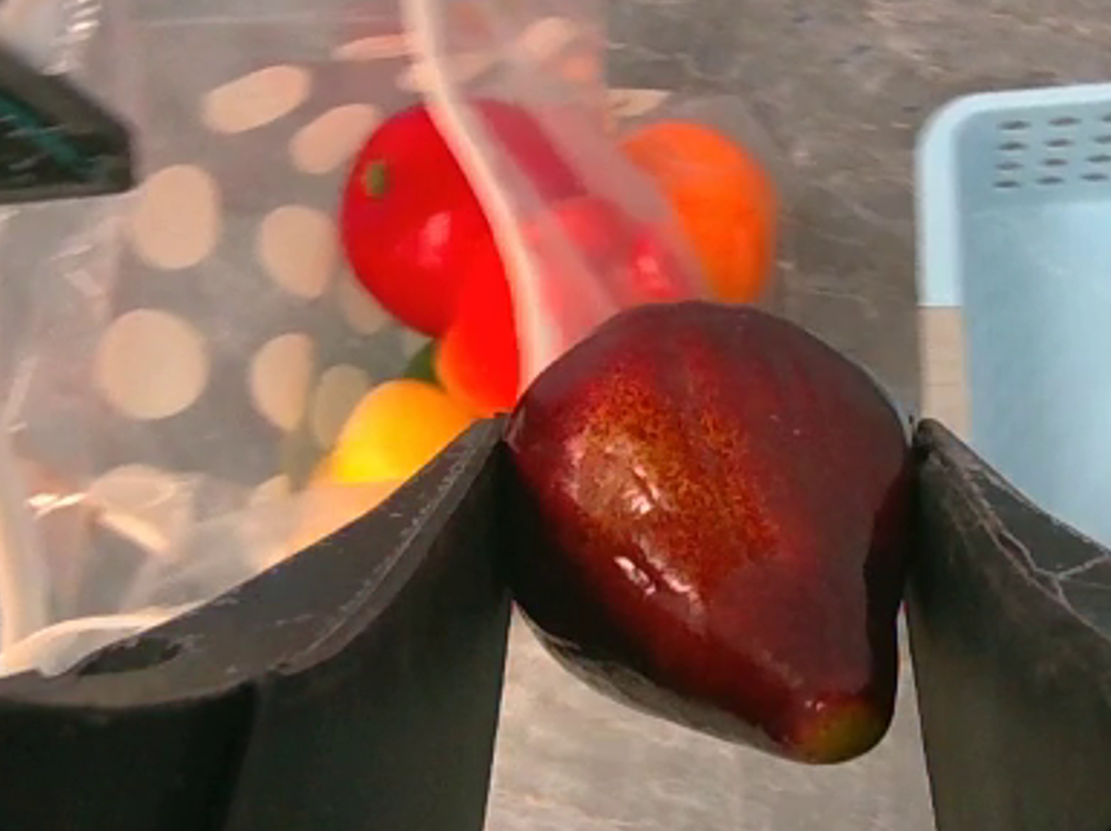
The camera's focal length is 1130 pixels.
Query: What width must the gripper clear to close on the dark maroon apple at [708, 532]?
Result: Roughly 0.04 metres
